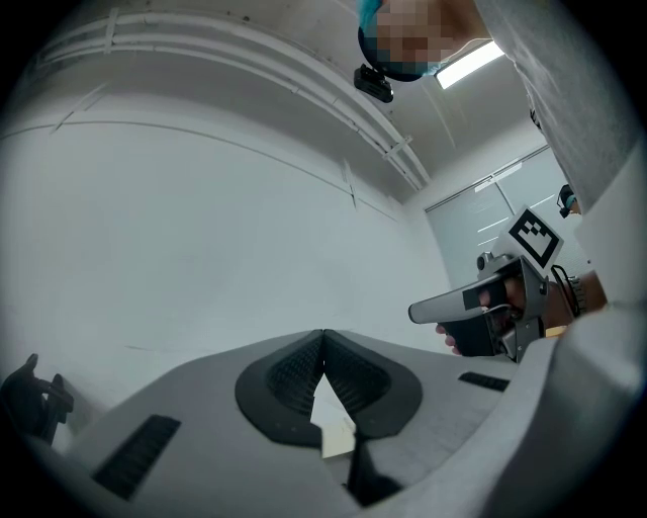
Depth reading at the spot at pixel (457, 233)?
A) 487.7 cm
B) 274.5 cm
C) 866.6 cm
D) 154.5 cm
D)
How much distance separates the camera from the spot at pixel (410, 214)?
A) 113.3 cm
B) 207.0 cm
B)
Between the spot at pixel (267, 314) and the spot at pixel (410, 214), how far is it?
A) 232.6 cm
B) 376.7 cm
A)
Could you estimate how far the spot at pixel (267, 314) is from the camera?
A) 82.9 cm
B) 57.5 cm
B)
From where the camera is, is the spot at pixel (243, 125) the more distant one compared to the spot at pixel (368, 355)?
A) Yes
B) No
A)
